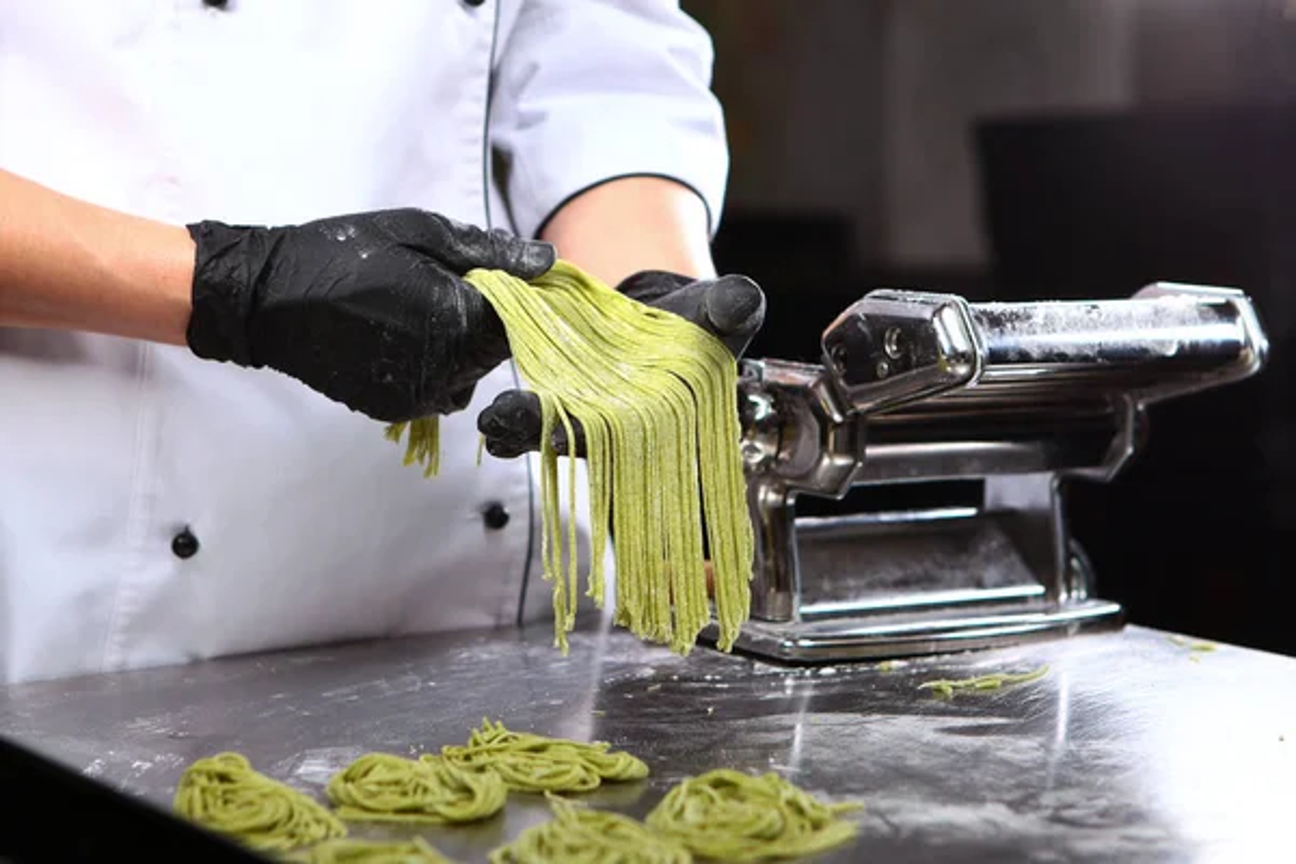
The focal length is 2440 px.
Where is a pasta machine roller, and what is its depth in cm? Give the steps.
Location: (962, 439)
Opposite edges: (737, 646), (1238, 292)
Size in pixels = √((1238 - 737)² + (646 - 292)²) = 613 px
Actual size ≈ 28.0 cm
Depth = focal length × actual size / size in pixels = 2440 × 28.0 / 613 = 111.5 cm
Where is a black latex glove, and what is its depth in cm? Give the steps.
Location: (357, 305)
Opposite edges: (193, 297), (551, 266)
Size in pixels = √((551 - 193)² + (297 - 266)²) = 359 px
Actual size ≈ 14.7 cm
Depth = focal length × actual size / size in pixels = 2440 × 14.7 / 359 = 99.9 cm
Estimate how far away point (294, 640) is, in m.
1.136
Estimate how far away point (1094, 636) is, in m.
1.157
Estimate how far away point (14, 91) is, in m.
1.069
